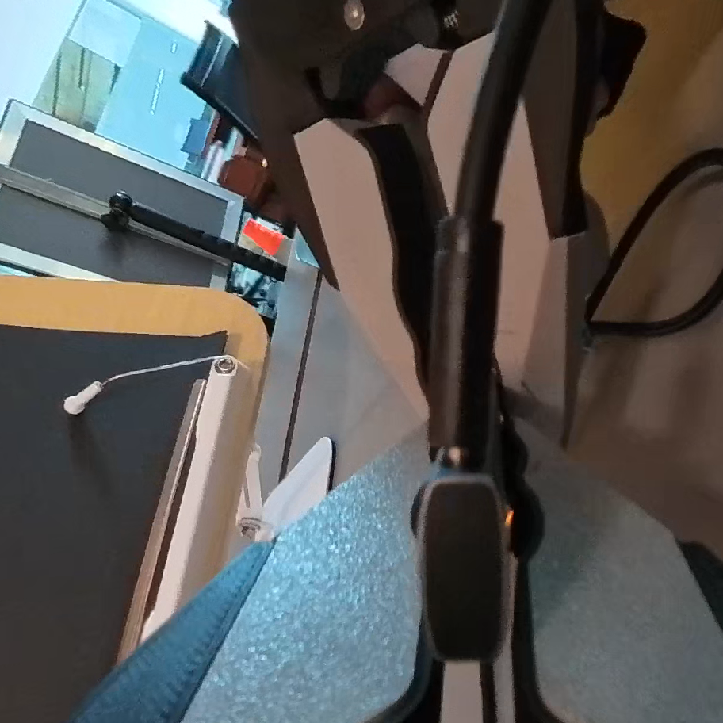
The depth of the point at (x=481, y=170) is 9.6 cm.
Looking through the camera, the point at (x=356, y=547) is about 9.3 cm away.
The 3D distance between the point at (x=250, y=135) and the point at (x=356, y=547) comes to 287.7 cm.
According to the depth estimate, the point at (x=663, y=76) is 24.5 cm from the camera.
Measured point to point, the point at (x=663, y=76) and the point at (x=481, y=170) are 19.5 cm apart.
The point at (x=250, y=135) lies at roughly 281.5 cm from the camera.
